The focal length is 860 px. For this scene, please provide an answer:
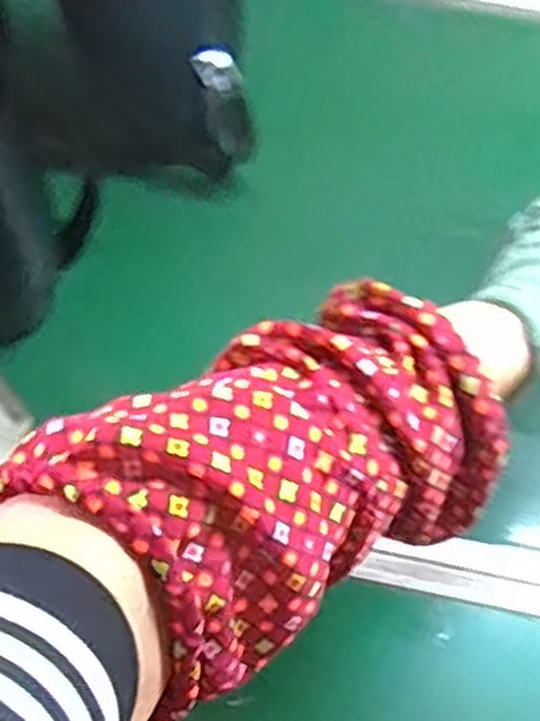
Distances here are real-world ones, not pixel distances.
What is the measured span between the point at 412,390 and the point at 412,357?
0.014 m

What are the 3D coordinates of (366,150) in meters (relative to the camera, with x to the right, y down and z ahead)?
(0.100, -0.204, 0.901)

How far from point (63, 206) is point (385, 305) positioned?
371mm

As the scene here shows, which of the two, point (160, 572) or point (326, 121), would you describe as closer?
point (160, 572)

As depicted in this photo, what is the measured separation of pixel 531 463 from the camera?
631mm

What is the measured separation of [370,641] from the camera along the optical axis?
528 mm

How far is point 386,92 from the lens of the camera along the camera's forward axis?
2.891 ft

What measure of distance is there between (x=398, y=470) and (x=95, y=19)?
0.456 meters

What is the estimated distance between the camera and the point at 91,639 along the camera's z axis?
0.935 feet

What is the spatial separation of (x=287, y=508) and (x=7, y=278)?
0.388 meters

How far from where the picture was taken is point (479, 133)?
896 mm

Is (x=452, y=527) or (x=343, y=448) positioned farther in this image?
(x=452, y=527)

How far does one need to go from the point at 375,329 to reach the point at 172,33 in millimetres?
392

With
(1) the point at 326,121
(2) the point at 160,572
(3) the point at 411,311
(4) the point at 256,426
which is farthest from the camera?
(1) the point at 326,121

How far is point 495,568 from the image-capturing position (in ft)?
1.792

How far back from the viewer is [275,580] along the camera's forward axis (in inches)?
12.97

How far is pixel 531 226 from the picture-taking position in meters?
0.451

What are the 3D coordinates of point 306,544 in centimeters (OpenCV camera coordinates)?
(1.4, 7.1, 32.6)

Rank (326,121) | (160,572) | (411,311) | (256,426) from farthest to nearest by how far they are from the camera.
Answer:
(326,121), (411,311), (256,426), (160,572)

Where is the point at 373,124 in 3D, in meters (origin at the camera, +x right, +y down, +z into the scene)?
(0.105, -0.227, 0.892)

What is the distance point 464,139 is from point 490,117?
0.102 ft

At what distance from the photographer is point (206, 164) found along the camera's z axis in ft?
2.464

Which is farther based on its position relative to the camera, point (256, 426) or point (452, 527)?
point (452, 527)
